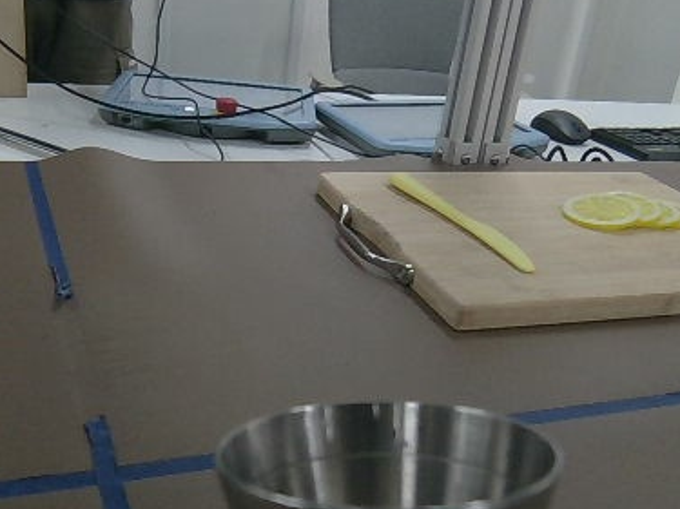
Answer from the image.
measured depth of the surface at x=671, y=115 ... 1.694 m
measured depth of the surface at x=11, y=35 ... 1.180 m
measured depth of the surface at x=278, y=200 ... 0.653 m
measured depth of the surface at x=648, y=419 ... 0.427 m
measured depth of the surface at x=267, y=29 ... 2.690 m
measured depth of the surface at x=358, y=326 ... 0.480 m
estimated depth of the surface at x=631, y=480 ... 0.378 m
true distance the surface at x=11, y=35 to the surface at x=278, y=200 ... 0.718 m
